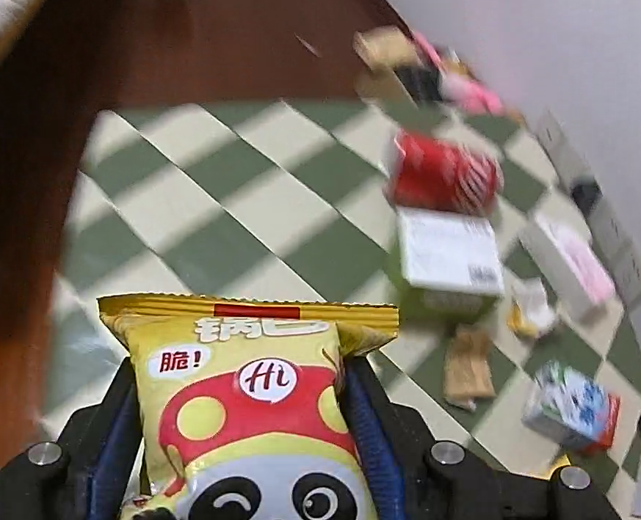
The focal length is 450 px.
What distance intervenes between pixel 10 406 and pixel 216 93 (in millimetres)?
981

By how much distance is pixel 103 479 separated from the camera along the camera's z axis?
0.222 ft

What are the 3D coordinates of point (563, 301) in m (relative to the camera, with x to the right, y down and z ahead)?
(0.249, 0.043, 0.409)

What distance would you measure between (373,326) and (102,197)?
383mm

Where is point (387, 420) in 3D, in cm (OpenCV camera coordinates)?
(1.5, 3.3, 8.8)

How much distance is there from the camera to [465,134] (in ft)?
1.780

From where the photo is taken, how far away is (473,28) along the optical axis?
3.474 feet

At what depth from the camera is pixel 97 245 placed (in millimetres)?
382

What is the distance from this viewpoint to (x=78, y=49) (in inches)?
50.86

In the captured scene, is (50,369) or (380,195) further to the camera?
(380,195)

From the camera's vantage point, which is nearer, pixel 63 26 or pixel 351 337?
pixel 351 337

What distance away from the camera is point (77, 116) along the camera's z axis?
43.00 inches

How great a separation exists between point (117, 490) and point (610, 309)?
505 millimetres

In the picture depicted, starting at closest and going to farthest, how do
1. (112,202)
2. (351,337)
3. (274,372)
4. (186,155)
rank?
(274,372)
(351,337)
(112,202)
(186,155)

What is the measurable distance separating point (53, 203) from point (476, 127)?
906 millimetres

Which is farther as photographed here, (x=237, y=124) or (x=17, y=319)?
(x=17, y=319)

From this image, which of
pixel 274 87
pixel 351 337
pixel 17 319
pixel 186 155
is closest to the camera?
pixel 351 337

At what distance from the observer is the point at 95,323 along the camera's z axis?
1.113 ft

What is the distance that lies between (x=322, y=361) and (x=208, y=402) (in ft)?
0.091

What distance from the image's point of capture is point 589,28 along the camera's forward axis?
0.667m

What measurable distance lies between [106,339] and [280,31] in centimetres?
143.7

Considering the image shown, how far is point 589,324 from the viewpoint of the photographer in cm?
40.9

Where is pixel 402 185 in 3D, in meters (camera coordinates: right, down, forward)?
(0.079, -0.070, 0.423)
